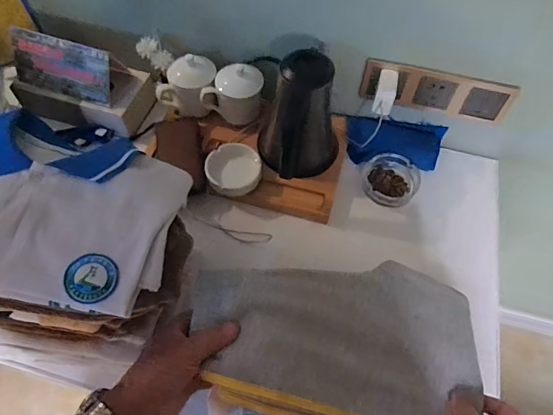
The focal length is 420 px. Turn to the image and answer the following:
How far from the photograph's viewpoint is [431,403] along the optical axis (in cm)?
47.0

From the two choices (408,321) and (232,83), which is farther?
(232,83)

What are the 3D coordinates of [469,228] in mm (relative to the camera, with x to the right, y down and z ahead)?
(343, 37, 754)

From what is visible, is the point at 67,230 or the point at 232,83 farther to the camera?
the point at 232,83

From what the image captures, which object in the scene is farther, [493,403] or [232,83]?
[232,83]

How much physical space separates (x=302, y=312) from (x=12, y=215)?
1.137 ft

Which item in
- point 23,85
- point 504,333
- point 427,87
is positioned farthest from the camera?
point 504,333

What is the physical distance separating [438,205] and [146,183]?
0.527m

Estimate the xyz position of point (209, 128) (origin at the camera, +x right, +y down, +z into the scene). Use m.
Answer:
(-0.131, -0.155, 0.826)

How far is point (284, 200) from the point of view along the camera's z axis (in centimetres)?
76.8

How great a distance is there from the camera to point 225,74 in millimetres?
785

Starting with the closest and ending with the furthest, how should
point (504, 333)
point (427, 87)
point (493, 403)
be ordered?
1. point (493, 403)
2. point (427, 87)
3. point (504, 333)

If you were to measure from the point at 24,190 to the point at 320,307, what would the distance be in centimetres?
37.6

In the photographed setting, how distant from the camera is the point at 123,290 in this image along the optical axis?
43.9 cm

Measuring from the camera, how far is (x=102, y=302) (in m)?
0.436

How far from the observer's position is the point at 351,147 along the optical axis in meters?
0.820

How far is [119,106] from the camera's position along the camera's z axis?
0.817 meters

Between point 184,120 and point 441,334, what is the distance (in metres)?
0.592

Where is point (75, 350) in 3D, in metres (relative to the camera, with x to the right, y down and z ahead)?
(-0.277, 0.197, 0.584)

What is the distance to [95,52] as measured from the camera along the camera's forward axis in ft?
2.515

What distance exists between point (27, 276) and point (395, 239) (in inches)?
21.96

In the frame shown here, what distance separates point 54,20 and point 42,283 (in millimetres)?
703

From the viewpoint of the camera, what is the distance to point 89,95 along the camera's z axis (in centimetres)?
79.9
